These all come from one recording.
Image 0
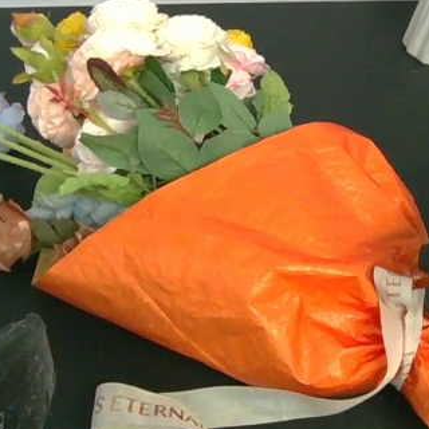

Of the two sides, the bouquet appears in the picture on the right.
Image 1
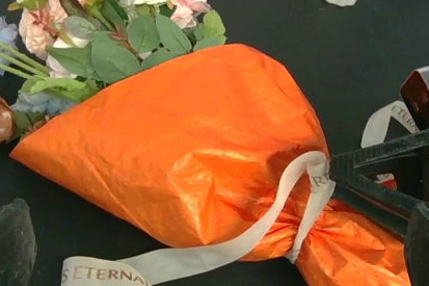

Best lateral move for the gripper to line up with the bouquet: left.
